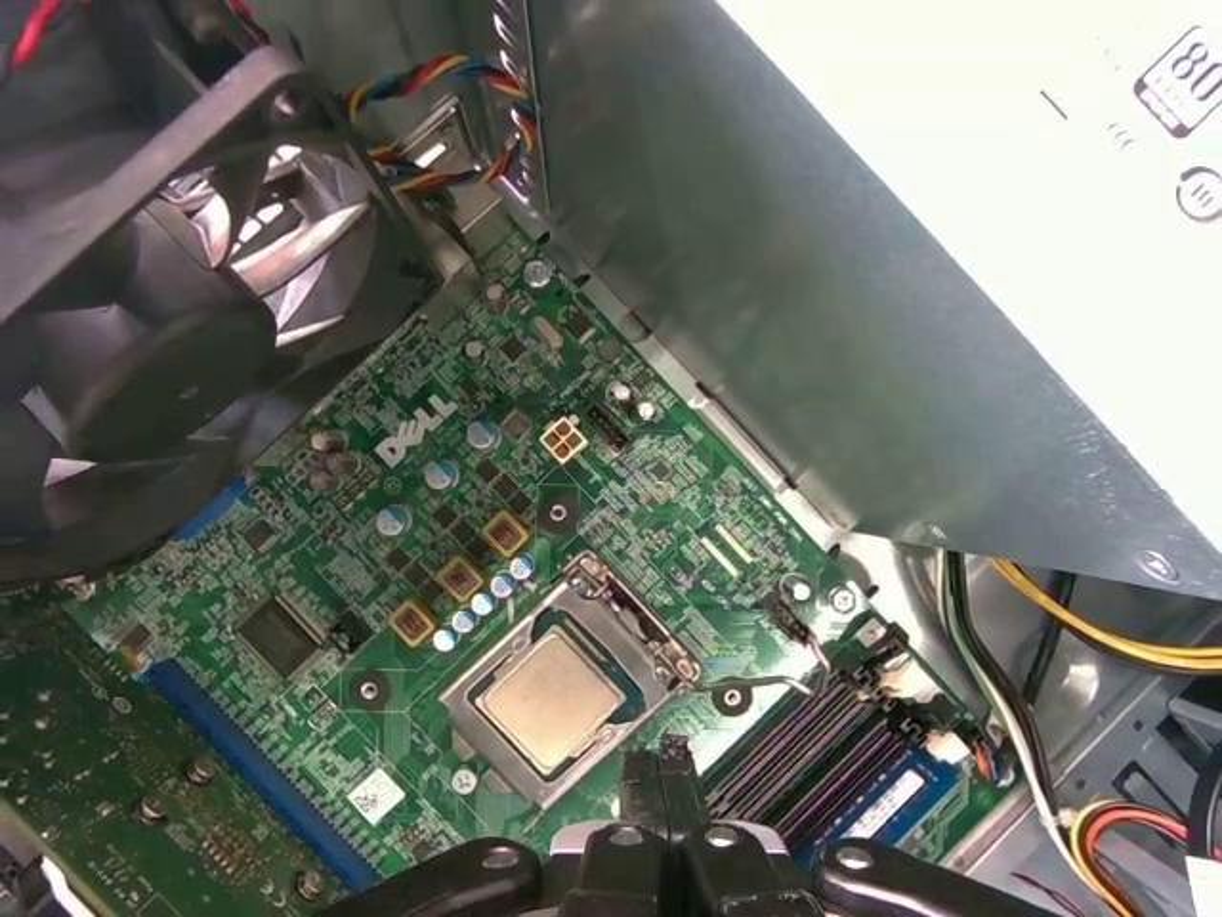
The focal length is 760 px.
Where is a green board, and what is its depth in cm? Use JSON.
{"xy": [669, 507], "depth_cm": 22.5}
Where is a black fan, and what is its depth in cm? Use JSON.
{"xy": [218, 258], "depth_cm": 11.6}
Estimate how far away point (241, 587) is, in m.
0.218
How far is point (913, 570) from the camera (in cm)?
23.7
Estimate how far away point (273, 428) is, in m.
0.168
